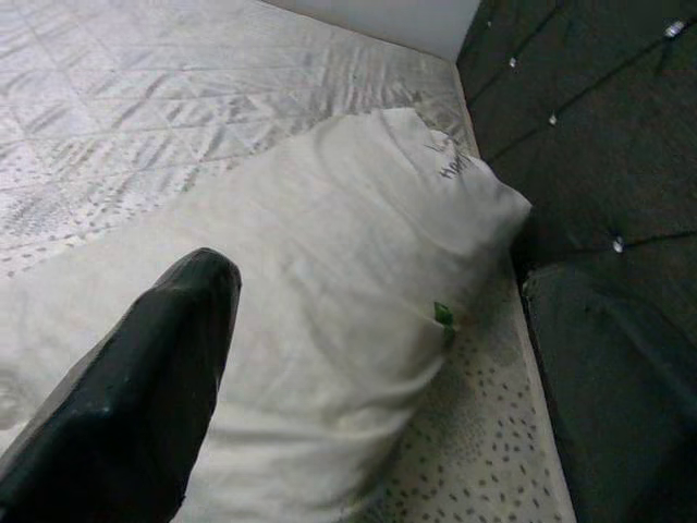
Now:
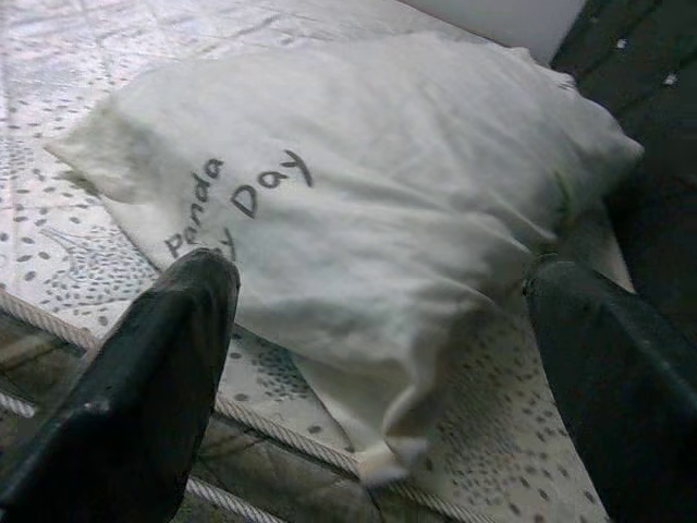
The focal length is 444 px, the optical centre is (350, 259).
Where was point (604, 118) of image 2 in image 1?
[490, 187]
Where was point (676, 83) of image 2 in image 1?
[557, 124]
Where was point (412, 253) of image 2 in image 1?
[282, 502]
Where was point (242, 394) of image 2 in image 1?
out of view
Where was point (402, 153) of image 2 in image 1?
[269, 371]
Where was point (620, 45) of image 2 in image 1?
[512, 63]
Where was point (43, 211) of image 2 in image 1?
out of view
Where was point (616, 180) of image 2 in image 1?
[509, 244]
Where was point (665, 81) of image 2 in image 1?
[549, 120]
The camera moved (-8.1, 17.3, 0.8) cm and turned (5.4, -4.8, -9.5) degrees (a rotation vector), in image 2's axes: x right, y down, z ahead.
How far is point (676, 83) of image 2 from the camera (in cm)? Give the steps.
Match in image 1: (557, 124)
Lens distortion: small
Corrected for the turn = (557, 124) rotated by (-5.4, 4.8, 9.5) degrees = (616, 203)
Parallax in y = 203 - 83 = 120 px
Pixels from centre = 203 - 259 = -56 px
Depth = (focal length · move down - pixels from centre · move ahead) / parallax = (444 · 17.3 - (-56) · 0.8) / 120 = (7681.2 - (-44.8)) / 120 = 7726 / 120 = 64.4 cm
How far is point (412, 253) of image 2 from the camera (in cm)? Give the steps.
Match in image 1: (282, 502)
Lens distortion: small
Corrected for the turn = (282, 502) rotated by (-5.4, 4.8, 9.5) degrees = (272, 543)
Parallax in y = 543 - 253 = 290 px
Pixels from centre = 543 - 259 = 284 px
Depth = (focal length · move down - pixels from centre · move ahead) / parallax = (444 · 17.3 - 284 · 0.8) / 290 = (7681.2 - 227.2) / 290 = 7454 / 290 = 25.7 cm
